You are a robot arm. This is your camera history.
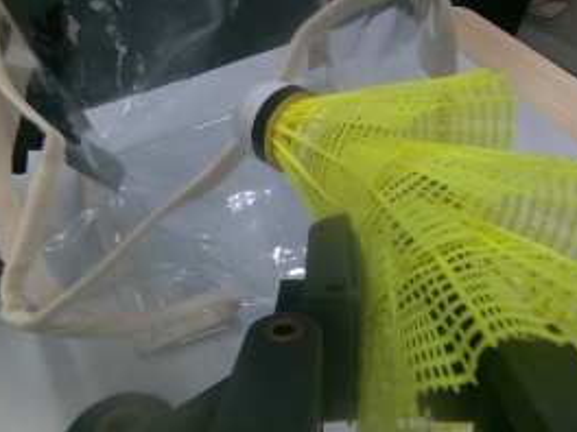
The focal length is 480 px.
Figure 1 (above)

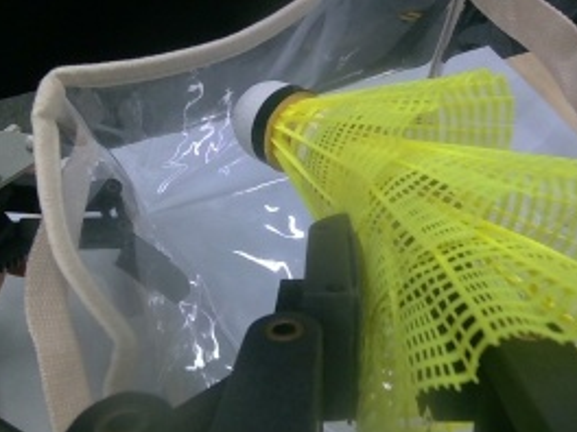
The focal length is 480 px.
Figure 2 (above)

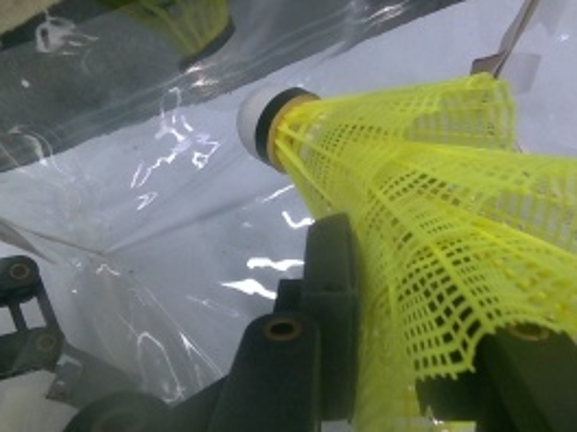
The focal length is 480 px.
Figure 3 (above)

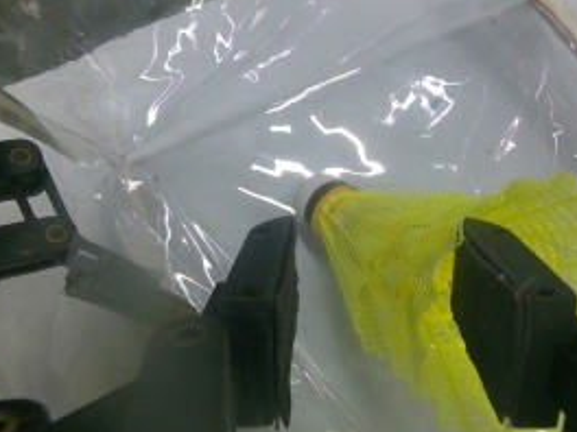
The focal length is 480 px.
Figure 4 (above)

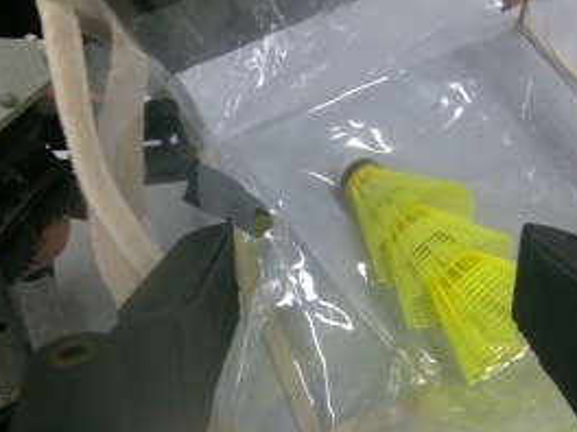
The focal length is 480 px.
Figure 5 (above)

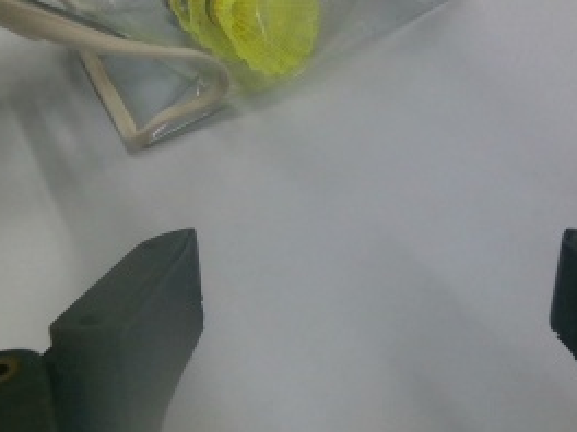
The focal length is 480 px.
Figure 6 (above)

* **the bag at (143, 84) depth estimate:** 0.326 m
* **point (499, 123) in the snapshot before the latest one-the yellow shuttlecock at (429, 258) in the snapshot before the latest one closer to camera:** The yellow shuttlecock at (429, 258) in the snapshot before the latest one
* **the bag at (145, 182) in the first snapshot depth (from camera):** 0.411 m
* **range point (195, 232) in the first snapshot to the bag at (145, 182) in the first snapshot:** 0.075 m
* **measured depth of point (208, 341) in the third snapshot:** 0.232 m
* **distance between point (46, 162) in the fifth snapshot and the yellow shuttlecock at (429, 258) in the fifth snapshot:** 0.163 m
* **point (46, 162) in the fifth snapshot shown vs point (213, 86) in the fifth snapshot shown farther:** Point (213, 86) in the fifth snapshot shown
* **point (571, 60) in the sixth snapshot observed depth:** 0.247 m
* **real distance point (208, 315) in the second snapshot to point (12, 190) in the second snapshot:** 0.144 m
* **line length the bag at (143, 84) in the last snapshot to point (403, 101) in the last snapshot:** 0.174 m
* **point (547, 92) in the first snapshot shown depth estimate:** 0.470 m
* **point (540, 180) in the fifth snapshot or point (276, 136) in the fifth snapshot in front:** Point (540, 180) in the fifth snapshot
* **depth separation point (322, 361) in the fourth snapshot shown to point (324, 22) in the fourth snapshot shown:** 0.064 m
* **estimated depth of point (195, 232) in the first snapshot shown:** 0.370 m
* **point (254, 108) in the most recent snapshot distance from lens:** 0.289 m
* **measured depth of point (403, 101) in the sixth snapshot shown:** 0.260 m
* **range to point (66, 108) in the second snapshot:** 0.183 m
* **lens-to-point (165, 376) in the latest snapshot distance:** 0.080 m
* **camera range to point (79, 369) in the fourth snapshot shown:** 0.215 m
